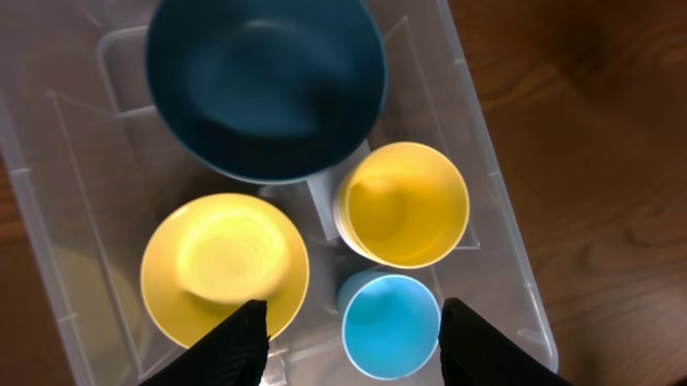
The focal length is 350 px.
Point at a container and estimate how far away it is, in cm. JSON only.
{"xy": [105, 175], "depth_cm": 30.7}
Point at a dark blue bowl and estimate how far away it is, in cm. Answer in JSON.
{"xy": [265, 68], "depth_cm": 31.2}
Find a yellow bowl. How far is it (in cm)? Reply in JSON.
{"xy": [225, 257], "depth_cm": 30.2}
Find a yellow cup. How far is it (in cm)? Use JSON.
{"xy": [402, 202], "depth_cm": 28.6}
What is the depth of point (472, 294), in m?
0.375
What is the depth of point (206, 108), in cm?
29.5
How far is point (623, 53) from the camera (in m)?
0.438
